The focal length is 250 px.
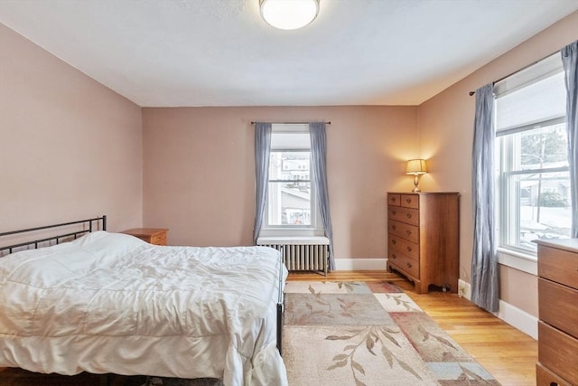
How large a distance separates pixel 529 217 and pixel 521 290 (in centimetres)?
69

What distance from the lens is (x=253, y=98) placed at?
3.62 metres

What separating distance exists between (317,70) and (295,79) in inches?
12.5

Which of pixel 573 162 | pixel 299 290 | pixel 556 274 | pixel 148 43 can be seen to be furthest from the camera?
pixel 299 290

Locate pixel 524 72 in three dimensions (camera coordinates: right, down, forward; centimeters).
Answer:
(215, -110, 225)

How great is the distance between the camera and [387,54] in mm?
2436

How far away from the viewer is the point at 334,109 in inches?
157

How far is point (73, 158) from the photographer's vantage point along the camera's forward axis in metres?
2.64

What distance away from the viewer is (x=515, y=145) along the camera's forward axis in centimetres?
246

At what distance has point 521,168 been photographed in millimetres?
2412

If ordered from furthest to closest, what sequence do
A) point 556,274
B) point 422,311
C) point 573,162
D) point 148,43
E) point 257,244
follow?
1. point 257,244
2. point 422,311
3. point 148,43
4. point 573,162
5. point 556,274

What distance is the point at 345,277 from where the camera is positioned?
3.65 m

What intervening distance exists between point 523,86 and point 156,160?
463 centimetres

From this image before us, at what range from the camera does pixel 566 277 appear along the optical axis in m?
1.39

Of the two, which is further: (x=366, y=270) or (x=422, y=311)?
(x=366, y=270)

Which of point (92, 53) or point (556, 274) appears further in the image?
point (92, 53)

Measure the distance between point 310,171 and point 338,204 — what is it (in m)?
0.71

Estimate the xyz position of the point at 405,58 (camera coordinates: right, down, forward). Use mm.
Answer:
(1184, -1373, 2510)

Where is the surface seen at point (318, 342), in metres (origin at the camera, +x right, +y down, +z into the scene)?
(0.25, 1.29, 2.13)

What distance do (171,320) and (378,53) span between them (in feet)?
9.16

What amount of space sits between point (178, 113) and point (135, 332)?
341 centimetres

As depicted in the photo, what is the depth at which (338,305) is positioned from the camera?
110 inches
